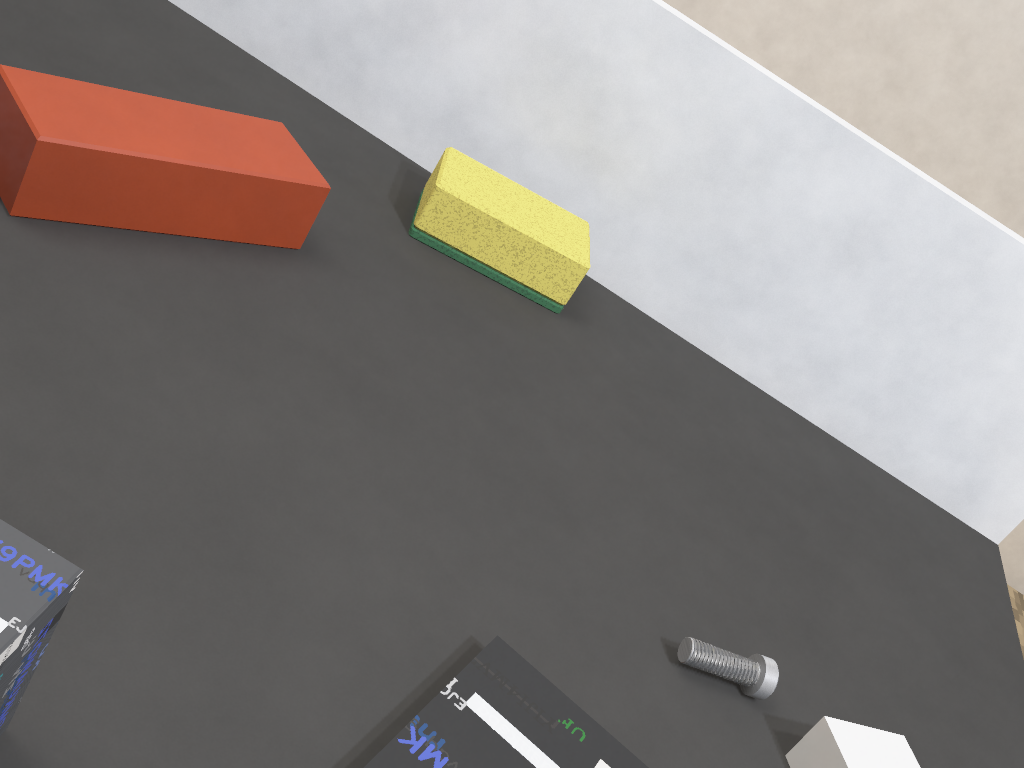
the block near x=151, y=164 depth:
54 cm
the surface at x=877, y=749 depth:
49 cm
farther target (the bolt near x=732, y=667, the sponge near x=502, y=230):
the sponge
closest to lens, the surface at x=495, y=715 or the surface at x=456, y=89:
the surface at x=495, y=715
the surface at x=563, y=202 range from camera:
82 cm
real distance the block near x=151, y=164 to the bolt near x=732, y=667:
34 cm
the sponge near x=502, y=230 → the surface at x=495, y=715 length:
36 cm
